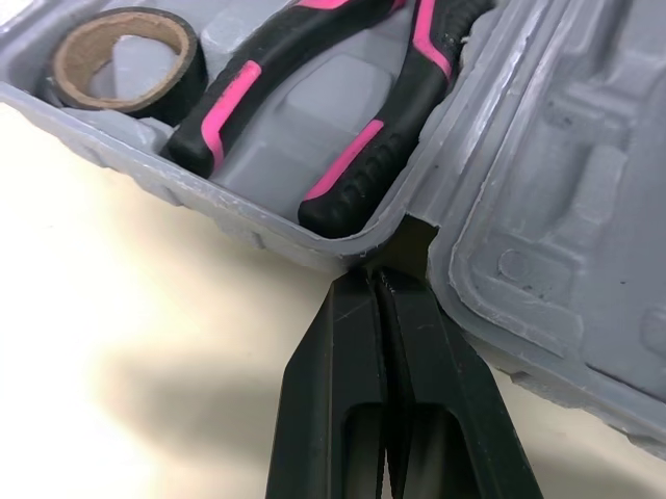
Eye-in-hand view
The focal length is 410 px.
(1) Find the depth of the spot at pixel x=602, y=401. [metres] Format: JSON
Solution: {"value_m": 0.073}
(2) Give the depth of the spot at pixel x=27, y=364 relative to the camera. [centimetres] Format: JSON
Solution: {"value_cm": 9.5}
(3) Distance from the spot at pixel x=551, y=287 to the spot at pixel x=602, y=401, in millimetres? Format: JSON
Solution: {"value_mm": 26}
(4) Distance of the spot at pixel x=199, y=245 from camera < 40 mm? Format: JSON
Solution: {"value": false}
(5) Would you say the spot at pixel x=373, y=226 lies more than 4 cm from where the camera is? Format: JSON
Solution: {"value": true}
